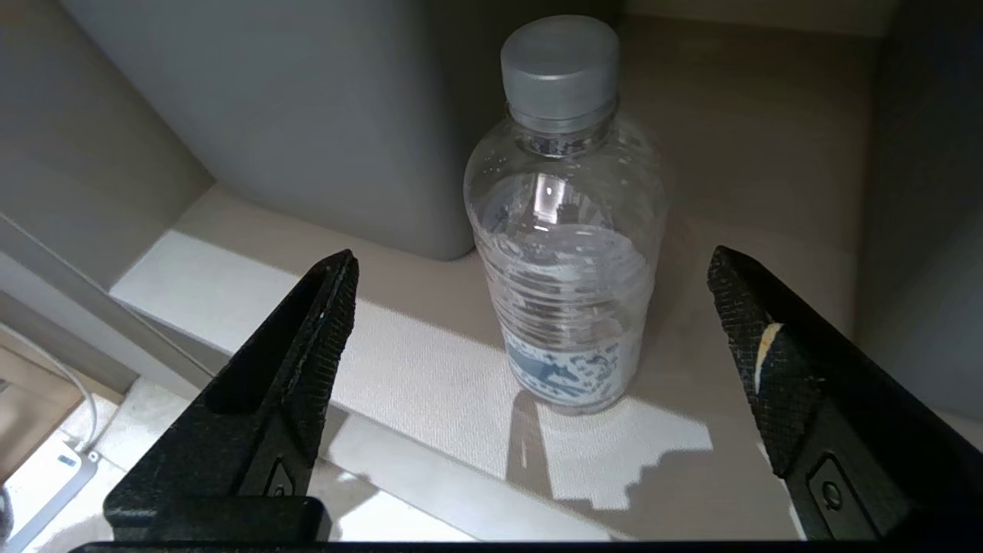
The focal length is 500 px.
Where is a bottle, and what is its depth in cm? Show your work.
Position in the image: (564, 190)
Edge pixels: (475, 240), (664, 189)
Apparent span = √((664 - 475)² + (240 - 189)²) = 196 px
True span ≈ 6.8 cm
Distance = focal length × true span / apparent span = 500 × 6.8 / 196 = 17.3 cm
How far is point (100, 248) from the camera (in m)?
0.36
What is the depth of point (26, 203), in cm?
31.2
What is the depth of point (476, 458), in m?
0.27
